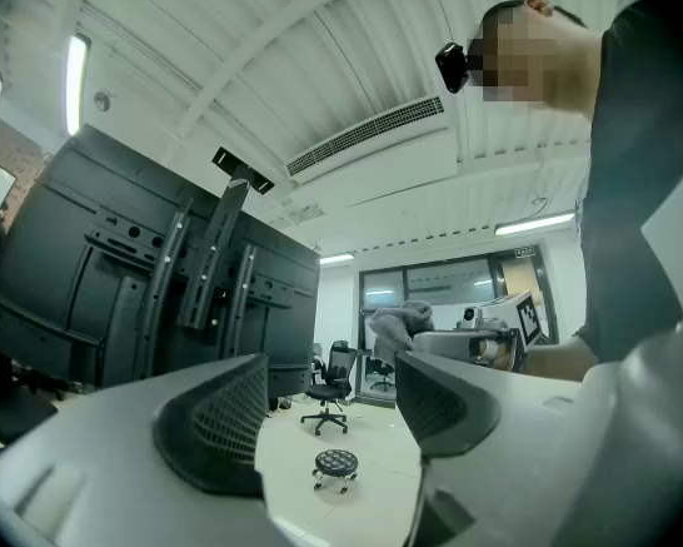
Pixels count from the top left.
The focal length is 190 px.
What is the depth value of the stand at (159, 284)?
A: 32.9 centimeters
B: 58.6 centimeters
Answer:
A: 32.9 centimeters
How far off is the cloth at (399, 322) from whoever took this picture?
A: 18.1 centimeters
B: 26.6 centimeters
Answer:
A: 18.1 centimeters
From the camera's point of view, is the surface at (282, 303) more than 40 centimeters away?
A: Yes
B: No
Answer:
A: Yes
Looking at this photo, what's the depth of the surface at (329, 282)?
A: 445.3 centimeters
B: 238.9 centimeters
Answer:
A: 445.3 centimeters
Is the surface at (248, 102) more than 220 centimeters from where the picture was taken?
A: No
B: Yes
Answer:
A: No
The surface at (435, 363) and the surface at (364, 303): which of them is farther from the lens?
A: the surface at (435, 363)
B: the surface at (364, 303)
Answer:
B: the surface at (364, 303)
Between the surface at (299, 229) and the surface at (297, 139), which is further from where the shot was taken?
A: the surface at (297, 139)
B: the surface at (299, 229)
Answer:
B: the surface at (299, 229)
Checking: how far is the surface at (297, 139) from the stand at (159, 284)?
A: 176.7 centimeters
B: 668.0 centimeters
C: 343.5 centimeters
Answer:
A: 176.7 centimeters
